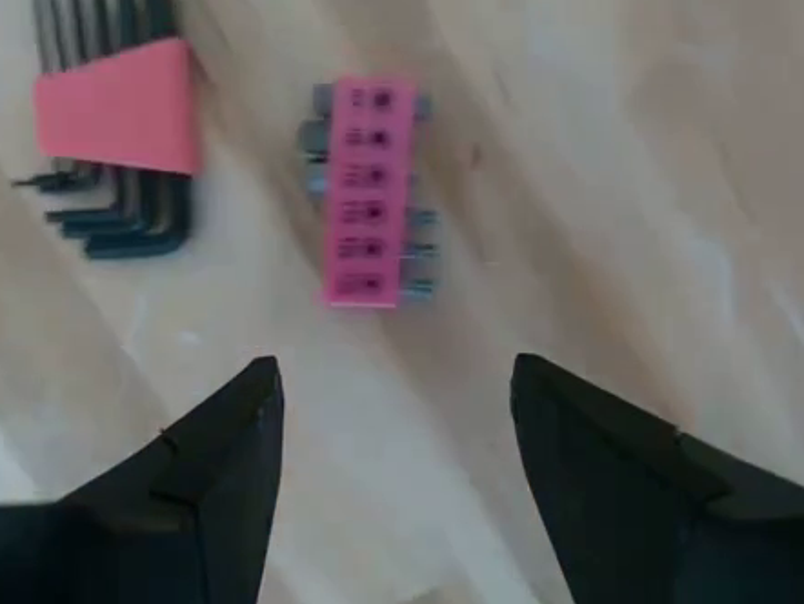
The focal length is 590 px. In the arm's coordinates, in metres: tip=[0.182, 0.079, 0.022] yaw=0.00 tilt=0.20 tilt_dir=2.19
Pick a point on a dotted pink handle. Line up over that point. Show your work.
Dotted pink handle: pixel (371, 140)
Where the gripper would land: (412, 351)
Gap right in the picture ~ -0.010 m
Gap up in the picture ~ 0.047 m
Picture right, in the arm's axes = (cos(yaw), sin(yaw)) = (cos(0.00), sin(0.00)) = (1.000, 0.000)
Picture up, in the arm's axes = (-sin(yaw), cos(yaw)) = (0.000, 1.000)
Move = gap right * picture right + gap up * picture up = -0.010 * (1.000, 0.000) + 0.047 * (0.000, 1.000) = (-0.010, 0.047) m
Target = tip + move = (0.182, 0.079) + (-0.010, 0.047) = (0.172, 0.126) m
Distance to move = sqrt((-0.010)**2 + 0.047**2) = 0.048 m
Lined up already (within 0.02 m)? 0.048 >= 0.02, so no
